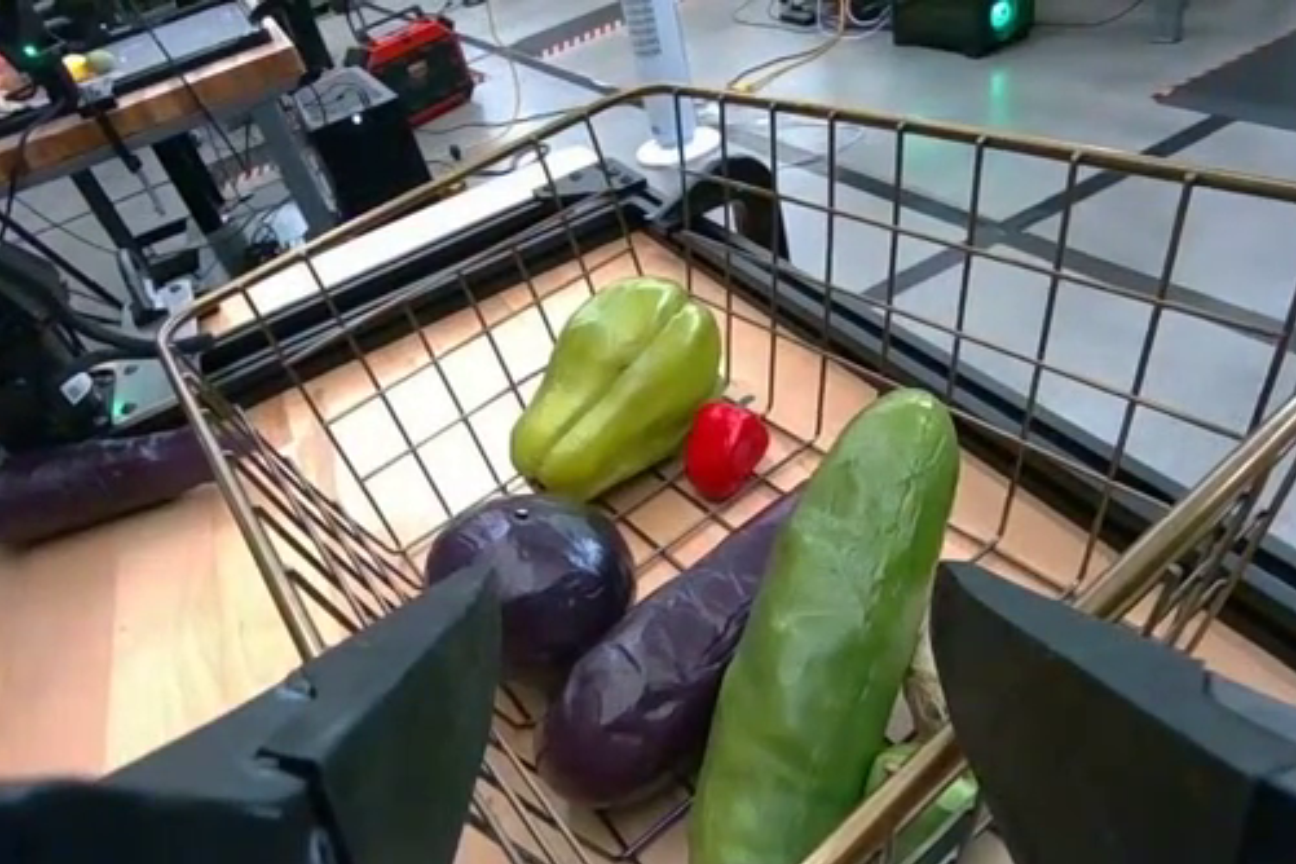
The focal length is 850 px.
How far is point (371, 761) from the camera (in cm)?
6.8
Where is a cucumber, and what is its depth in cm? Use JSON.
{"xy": [823, 635], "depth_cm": 20.7}
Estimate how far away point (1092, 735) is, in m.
0.07
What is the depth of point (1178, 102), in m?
2.50
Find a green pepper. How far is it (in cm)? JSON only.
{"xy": [619, 384], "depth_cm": 33.0}
